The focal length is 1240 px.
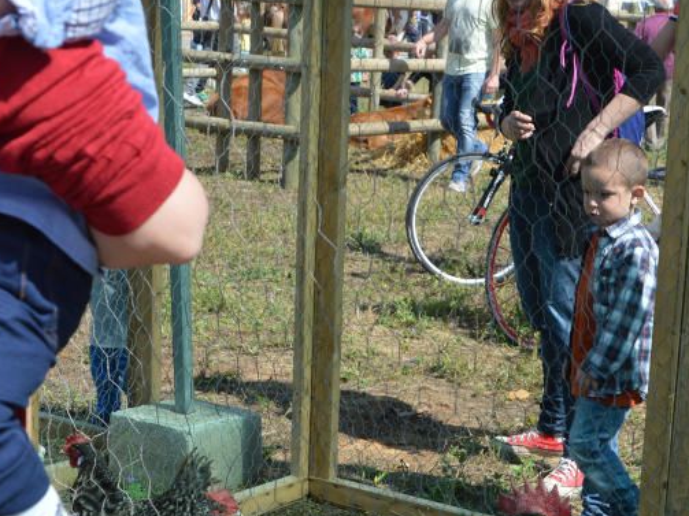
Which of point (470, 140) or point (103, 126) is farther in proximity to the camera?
point (470, 140)

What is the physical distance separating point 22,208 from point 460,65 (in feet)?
24.4

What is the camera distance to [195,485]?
9.24ft

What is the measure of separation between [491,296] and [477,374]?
0.57m

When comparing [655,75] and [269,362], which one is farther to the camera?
[269,362]

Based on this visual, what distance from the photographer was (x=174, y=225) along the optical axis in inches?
39.6

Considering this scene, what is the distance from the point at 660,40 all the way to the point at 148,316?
1.91 meters

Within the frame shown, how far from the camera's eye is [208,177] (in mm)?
8618

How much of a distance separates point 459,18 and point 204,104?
2.88m

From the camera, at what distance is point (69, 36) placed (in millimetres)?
942

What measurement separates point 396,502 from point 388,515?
2.1 inches

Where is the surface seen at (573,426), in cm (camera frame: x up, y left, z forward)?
(-50, -68, 361)

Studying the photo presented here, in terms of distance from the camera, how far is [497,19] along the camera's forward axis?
426 cm

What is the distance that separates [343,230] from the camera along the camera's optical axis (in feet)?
12.9

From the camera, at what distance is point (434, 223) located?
7.38 m

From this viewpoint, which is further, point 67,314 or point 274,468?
point 274,468

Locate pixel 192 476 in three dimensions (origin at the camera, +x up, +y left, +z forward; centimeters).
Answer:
(-50, 35, 284)

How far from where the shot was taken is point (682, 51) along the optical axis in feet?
10.2

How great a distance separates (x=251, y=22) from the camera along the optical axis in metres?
10.3

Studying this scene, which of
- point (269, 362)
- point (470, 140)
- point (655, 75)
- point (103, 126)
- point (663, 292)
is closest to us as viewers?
point (103, 126)

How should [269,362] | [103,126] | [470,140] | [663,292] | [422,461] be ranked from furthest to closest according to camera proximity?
[470,140]
[269,362]
[422,461]
[663,292]
[103,126]

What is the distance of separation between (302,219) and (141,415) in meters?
0.80

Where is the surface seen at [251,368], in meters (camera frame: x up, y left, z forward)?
(-0.49, 0.41, 5.43)
